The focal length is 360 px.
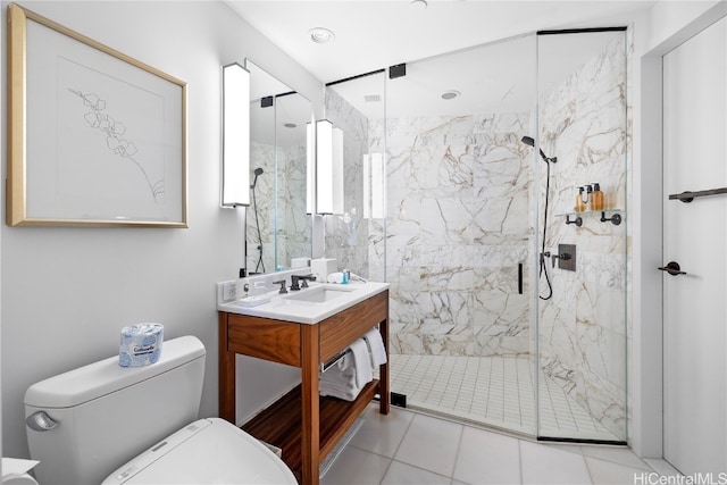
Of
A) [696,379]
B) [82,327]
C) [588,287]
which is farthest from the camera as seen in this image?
[588,287]

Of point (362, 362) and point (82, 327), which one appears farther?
point (362, 362)

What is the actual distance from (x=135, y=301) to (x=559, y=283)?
251 centimetres

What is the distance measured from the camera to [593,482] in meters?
1.66

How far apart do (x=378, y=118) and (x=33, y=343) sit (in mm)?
2491

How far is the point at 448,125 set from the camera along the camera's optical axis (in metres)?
3.05

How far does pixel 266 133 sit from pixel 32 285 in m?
1.26

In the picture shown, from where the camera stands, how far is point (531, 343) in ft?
9.36

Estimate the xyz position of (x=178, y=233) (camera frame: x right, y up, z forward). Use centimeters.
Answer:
(-80, 4, 155)

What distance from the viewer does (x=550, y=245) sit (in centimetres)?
252

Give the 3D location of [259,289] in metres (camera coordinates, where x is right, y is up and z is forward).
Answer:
(-0.57, -0.25, 1.94)

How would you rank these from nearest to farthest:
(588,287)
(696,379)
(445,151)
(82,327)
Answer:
(82,327) → (696,379) → (588,287) → (445,151)

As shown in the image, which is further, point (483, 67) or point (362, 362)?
point (483, 67)

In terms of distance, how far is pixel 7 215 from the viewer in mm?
1069

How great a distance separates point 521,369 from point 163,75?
299 cm

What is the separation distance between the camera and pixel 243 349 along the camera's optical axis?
1683 mm

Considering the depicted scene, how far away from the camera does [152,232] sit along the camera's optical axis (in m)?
1.45

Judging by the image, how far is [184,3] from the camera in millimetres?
1561

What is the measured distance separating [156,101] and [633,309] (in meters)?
2.46

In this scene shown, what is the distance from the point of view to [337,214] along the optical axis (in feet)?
8.71

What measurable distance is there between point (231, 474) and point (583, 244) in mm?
2262

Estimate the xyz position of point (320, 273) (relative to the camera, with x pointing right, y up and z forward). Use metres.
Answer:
(-0.28, -0.20, 2.31)

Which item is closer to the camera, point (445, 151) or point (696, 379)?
point (696, 379)
